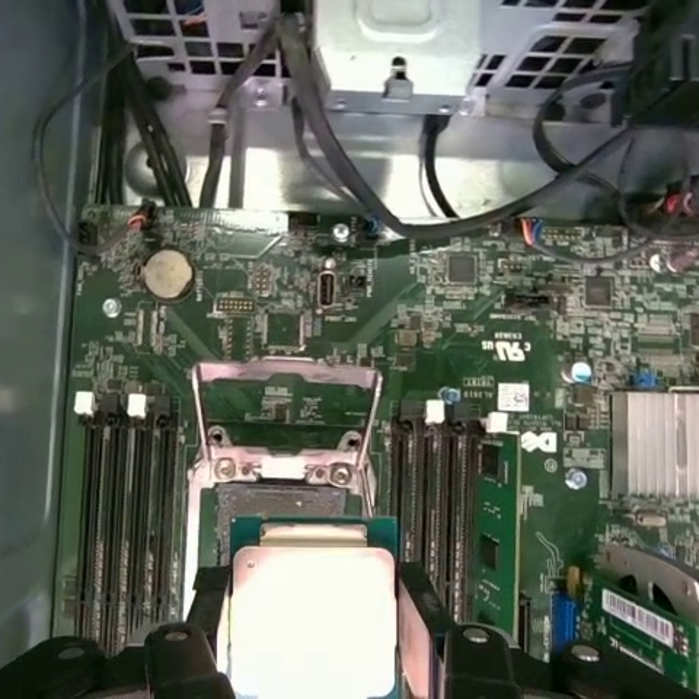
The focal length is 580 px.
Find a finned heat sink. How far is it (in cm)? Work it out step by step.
Location: (677, 446)
Edge pixels: (674, 392), (674, 495)
Size in the image = 495 - 392 = 103 px
Actual size ≈ 4.1 cm
Distance from the camera = focal length * actual size / size in the image = 580 * 4.1 / 103 = 23.1 cm
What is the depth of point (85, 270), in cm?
24.3
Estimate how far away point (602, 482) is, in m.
0.236
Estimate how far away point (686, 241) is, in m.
0.235
